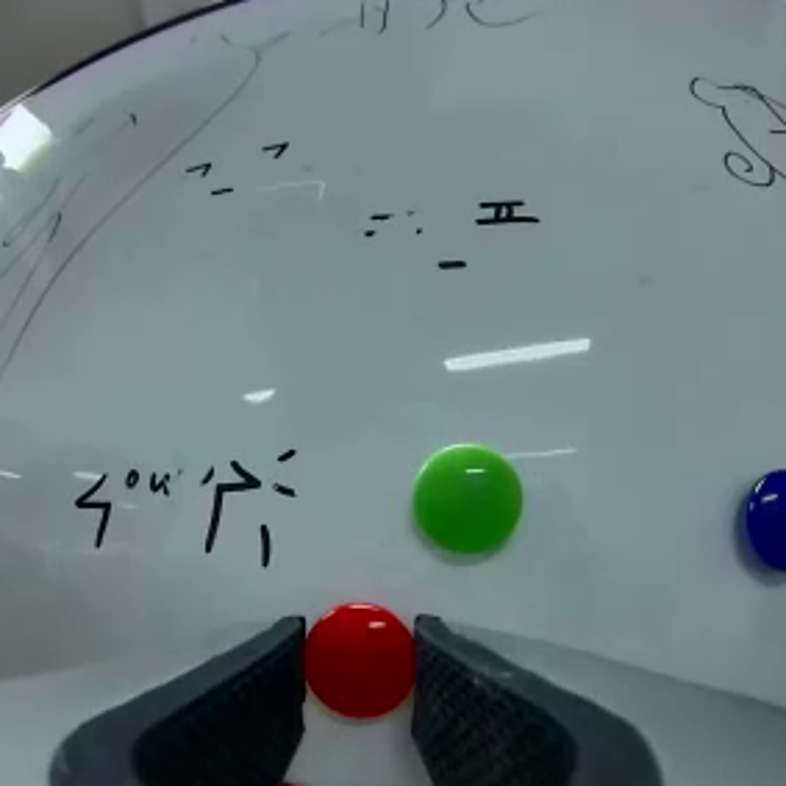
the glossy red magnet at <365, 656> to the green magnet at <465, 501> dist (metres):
0.050
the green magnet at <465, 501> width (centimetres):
2.9
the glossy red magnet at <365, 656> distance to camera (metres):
0.104
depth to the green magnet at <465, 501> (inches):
4.3
